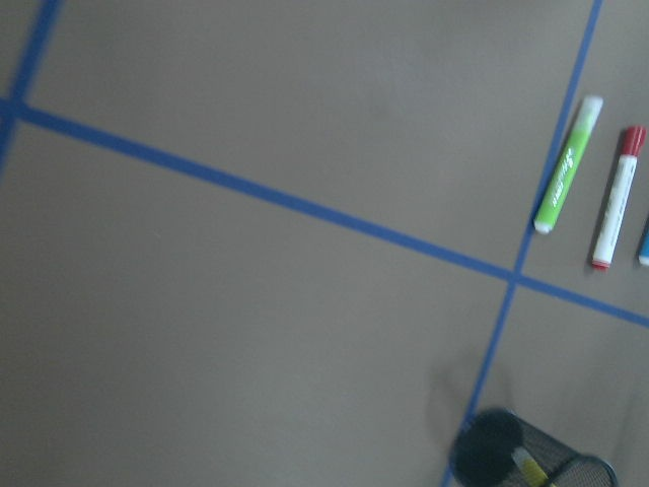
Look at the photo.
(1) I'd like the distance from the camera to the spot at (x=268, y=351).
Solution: It's about 0.344 m away.
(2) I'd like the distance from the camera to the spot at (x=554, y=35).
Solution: It's about 0.411 m away.
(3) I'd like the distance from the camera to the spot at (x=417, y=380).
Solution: It's about 0.397 m away.
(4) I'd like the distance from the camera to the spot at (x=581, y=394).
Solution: It's about 0.475 m away.
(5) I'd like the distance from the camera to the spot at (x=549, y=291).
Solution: It's about 0.443 m away.
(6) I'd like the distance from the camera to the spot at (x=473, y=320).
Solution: It's about 0.412 m away.
